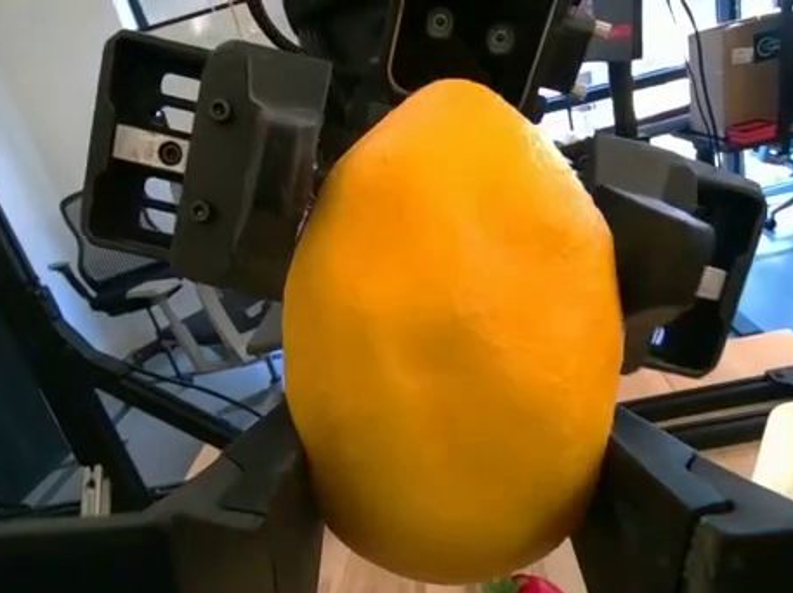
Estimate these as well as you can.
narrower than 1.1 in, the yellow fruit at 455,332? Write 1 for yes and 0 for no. 0
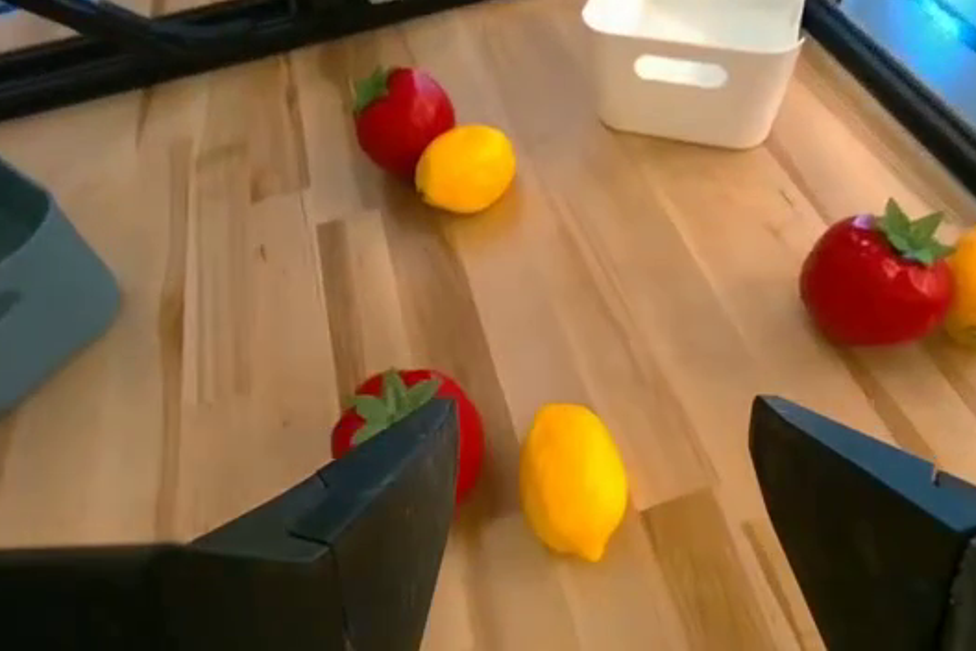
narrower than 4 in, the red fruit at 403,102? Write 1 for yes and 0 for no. 1
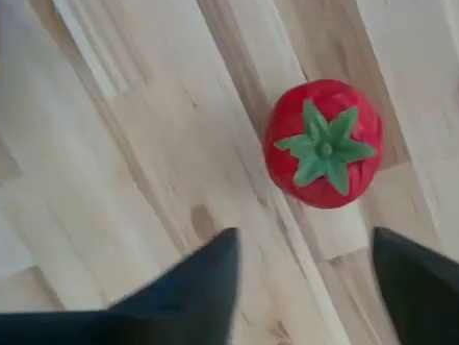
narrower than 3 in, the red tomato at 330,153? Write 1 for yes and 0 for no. 1
